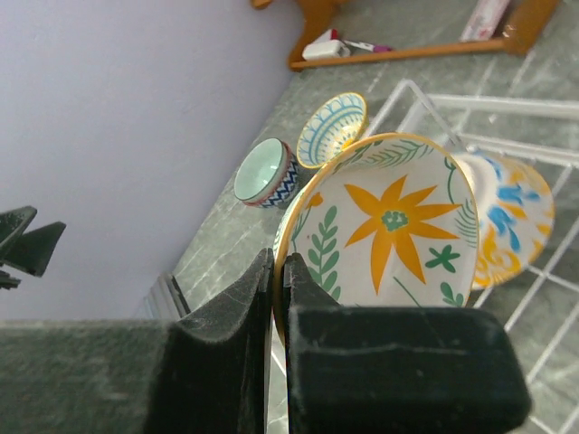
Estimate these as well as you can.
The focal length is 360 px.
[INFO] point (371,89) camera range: 55.8 cm
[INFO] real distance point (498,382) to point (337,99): 52.0 cm
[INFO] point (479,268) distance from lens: 25.3 cm
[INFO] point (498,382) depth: 3.0 cm
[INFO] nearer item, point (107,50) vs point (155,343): point (155,343)
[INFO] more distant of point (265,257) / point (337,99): point (337,99)
